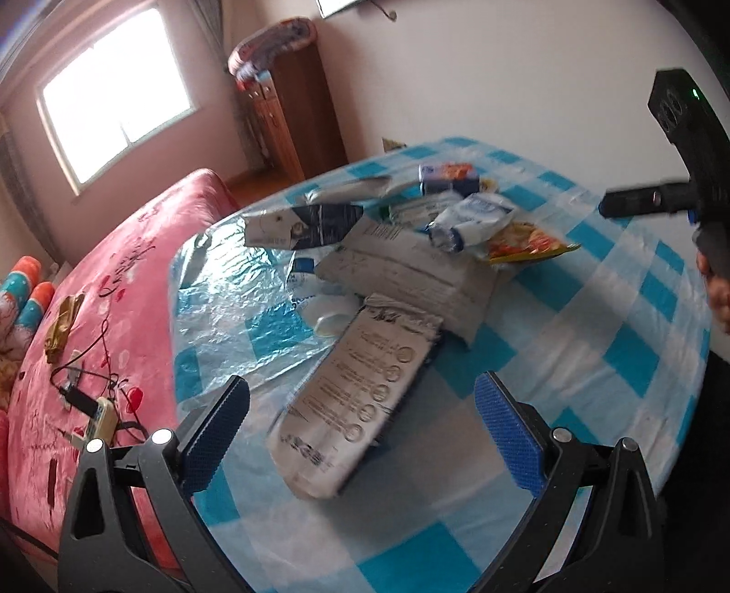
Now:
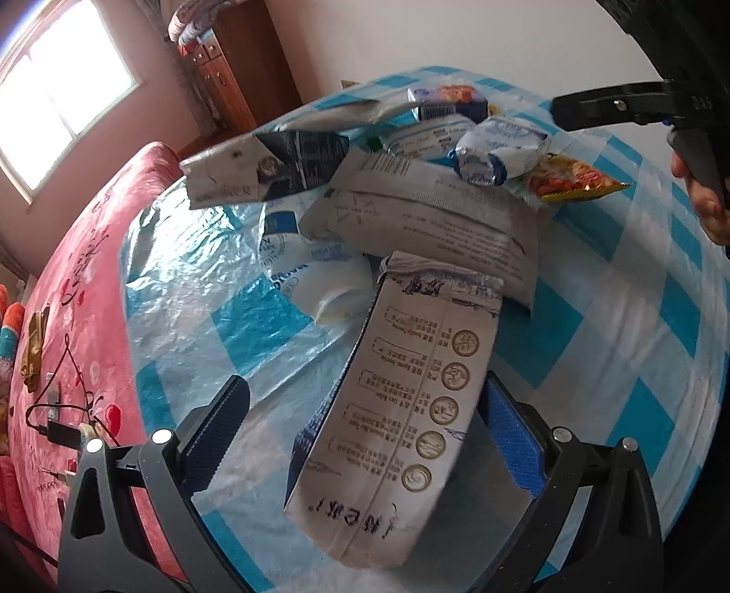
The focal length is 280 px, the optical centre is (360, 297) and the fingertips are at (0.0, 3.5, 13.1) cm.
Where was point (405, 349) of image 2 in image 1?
[365, 352]
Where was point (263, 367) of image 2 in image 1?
[275, 359]
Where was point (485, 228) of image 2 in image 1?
[439, 282]
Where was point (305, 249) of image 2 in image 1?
[317, 285]
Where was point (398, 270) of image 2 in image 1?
[371, 304]
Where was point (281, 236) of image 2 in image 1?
[302, 274]
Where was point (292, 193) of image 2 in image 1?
[313, 247]
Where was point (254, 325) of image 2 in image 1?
[274, 332]
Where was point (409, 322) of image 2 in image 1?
[371, 337]
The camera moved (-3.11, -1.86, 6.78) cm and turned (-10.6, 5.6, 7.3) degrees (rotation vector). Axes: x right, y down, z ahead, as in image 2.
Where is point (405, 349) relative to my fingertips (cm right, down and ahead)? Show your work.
Same point in image 1: (365, 352)
Lens distortion: small
With the camera's turn undone = (365, 352) rotated by (10.6, -5.6, -7.3) degrees = (341, 300)
Parallax in x = 341 - 405 = -64 px
Pixels from centre = 341 - 360 = -19 px
Depth = (focal length * move right - pixels from centre * move ahead) / parallax = (280 * (-3.11) - (-19) * 6.78) / (-64) = (-870.8 - (-128.82)) / (-64) = -741.98 / (-64) = 11.6 cm
Right of the camera = (x - centre x) * depth / focal length = (405 - 360) * 11.6 / 280 = 1.9 cm
Down from the camera = (y - centre y) * depth / focal length = (349 - 297) * 11.6 / 280 = 2.2 cm
From the fingertips = (right, down, depth) - fingertips = (1.9, 2.2, 11.6) - (0.0, 3.5, 13.1) = (1.9, -1.3, -1.5) cm
Between the fingers? maybe
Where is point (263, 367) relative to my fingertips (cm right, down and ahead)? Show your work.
Same point in image 1: (275, 359)
Lens distortion: small
With the camera's turn undone = (275, 359) rotated by (10.6, -5.6, -7.3) degrees = (252, 320)
Parallax in y = 320 - 367 = -47 px
Pixels from centre = 320 - 297 = 23 px
Depth = (focal length * move down - pixels from centre * move ahead) / parallax = (280 * (-1.86) - 23 * 6.78) / (-47) = (-520.8 - 155.94) / (-47) = -676.74 / (-47) = 14.4 cm
Right of the camera ≈ -5.4 cm
Down from the camera ≈ 3.8 cm
From the fingertips = (right, down, depth) - fingertips = (-5.4, 3.8, 14.4) - (0.0, 3.5, 13.1) = (-5.4, 0.3, 1.3) cm
Between the fingers? no
